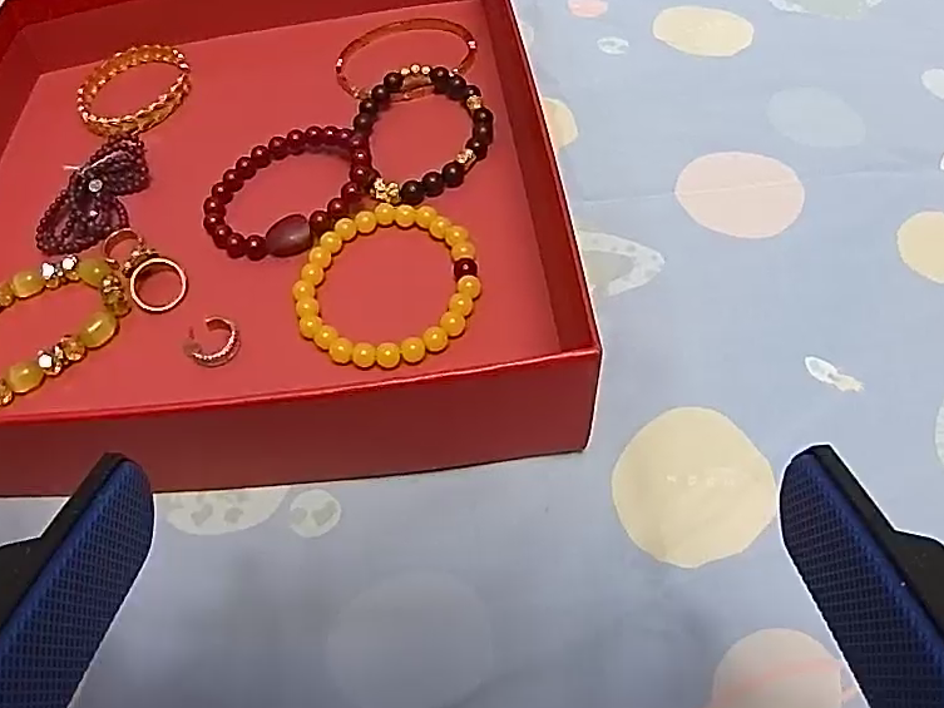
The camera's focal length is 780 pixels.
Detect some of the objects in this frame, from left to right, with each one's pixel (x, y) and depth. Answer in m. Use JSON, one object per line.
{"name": "dark bow hair tie", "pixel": [90, 207], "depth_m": 0.280}
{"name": "dark red bead bracelet", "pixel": [293, 234], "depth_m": 0.263}
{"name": "black bead bracelet", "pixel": [448, 83], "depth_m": 0.310}
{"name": "yellow bead bracelet", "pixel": [453, 322], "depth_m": 0.234}

